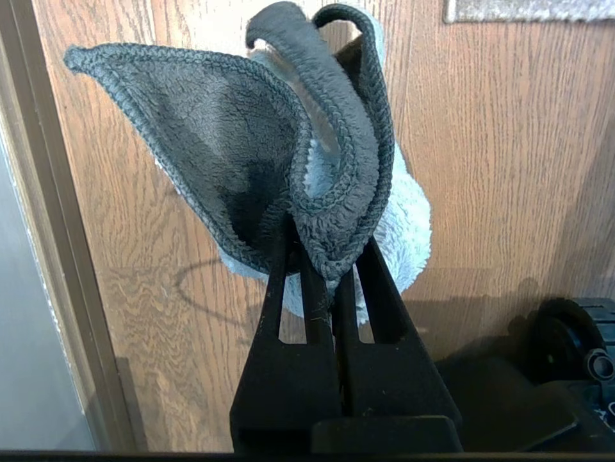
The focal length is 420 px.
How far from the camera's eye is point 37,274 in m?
0.419

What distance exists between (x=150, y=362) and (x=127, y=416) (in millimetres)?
108

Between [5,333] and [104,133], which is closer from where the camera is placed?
[5,333]

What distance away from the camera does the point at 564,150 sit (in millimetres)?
472

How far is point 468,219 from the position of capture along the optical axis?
503 millimetres

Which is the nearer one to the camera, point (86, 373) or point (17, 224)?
point (17, 224)

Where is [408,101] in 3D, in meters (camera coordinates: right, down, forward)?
(0.105, -0.136, 0.445)

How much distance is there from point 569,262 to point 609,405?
0.211 meters

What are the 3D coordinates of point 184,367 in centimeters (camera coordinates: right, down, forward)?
(-17.4, 19.3, 57.8)

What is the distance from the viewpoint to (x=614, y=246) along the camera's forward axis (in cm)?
52.2

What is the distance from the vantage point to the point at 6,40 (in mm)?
356

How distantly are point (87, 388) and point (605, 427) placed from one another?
0.539m

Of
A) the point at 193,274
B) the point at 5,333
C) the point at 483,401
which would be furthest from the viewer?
the point at 193,274

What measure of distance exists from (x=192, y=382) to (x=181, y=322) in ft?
0.341

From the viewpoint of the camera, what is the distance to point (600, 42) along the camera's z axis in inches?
16.83

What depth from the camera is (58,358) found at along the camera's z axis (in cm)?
45.7

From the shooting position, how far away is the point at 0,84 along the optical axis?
14.03 inches
